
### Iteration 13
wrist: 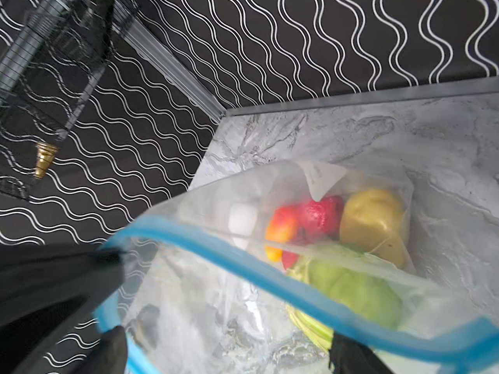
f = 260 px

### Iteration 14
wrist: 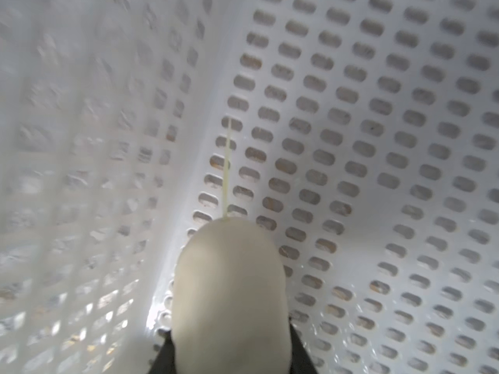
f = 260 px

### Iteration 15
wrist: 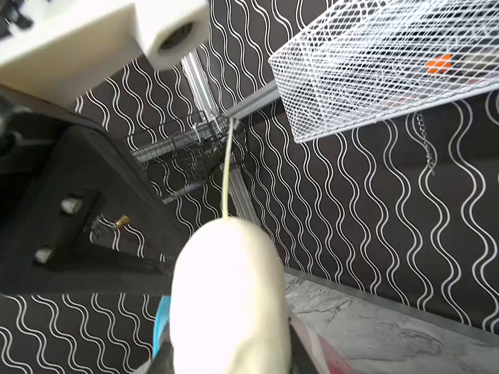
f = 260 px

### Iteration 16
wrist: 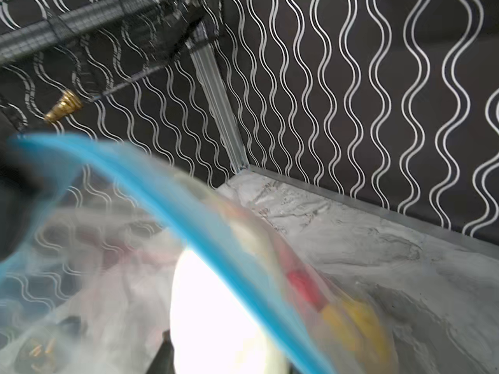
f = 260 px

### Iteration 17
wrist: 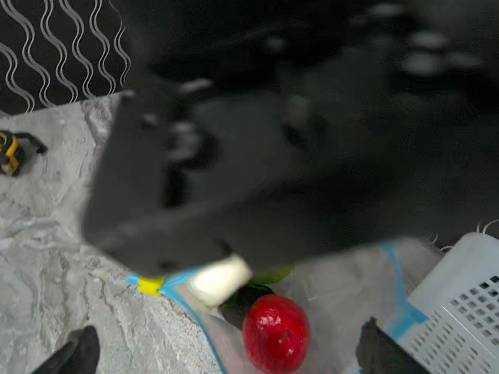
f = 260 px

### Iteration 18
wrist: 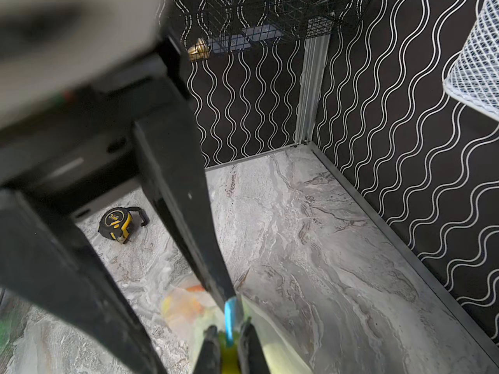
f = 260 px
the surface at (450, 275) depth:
464 millimeters.
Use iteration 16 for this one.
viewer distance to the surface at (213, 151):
686 millimeters.
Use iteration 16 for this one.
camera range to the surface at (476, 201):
346 millimeters.
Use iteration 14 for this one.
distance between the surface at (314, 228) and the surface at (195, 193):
63 millimeters.
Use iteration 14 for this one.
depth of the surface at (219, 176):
133 millimeters.
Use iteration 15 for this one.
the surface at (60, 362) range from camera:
506 millimeters.
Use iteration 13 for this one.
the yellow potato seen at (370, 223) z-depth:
284 millimeters.
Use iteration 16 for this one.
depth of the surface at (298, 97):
481 millimeters.
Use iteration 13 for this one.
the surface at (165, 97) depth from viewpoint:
639 millimeters.
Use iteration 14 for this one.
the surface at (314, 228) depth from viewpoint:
134 millimeters.
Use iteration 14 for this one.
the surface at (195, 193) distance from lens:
133 millimeters.
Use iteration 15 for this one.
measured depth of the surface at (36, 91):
97 millimeters.
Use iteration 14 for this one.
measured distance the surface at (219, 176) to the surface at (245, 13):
72 millimeters.
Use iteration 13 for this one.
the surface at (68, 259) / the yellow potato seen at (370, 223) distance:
274 millimeters.
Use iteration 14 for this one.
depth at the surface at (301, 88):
127 millimeters.
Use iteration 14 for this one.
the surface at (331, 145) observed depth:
129 millimeters.
